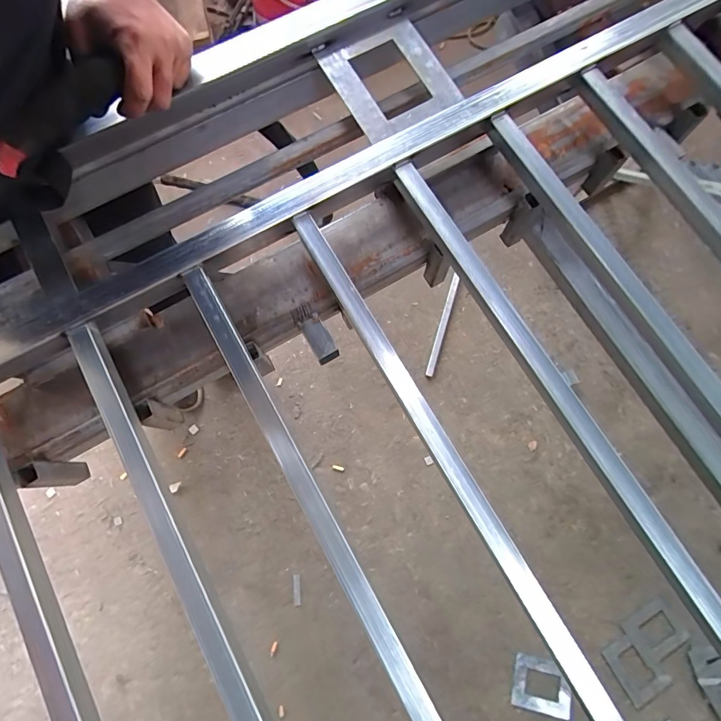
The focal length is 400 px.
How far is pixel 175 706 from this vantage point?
1027 mm

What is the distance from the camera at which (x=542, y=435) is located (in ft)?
3.984

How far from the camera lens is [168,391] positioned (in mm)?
431

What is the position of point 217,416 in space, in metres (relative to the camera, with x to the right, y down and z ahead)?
(-0.424, 0.166, 1.200)

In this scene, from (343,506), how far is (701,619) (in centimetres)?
90.6

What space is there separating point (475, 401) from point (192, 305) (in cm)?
97.2

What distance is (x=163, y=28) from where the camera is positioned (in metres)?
0.371

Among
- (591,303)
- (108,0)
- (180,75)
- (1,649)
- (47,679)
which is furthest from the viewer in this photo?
(1,649)

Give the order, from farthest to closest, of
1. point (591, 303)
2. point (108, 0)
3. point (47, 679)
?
point (591, 303) > point (108, 0) > point (47, 679)

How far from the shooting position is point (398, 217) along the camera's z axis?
0.487 m

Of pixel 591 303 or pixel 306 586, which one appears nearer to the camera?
pixel 591 303

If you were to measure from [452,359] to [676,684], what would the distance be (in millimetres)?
1035

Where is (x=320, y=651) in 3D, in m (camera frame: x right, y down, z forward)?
(-0.103, 0.750, 1.043)

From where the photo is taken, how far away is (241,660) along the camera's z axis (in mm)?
1041

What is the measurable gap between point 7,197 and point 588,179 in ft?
2.060

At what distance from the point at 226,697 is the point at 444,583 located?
96.4cm

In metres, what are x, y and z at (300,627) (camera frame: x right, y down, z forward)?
(-0.158, 0.702, 1.062)

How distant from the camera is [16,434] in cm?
42.6

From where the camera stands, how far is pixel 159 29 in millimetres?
368

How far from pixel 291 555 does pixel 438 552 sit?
0.411 m

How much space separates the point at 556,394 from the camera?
1.203 ft

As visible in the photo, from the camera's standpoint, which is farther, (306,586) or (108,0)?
(306,586)

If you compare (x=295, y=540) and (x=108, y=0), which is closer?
(x=108, y=0)
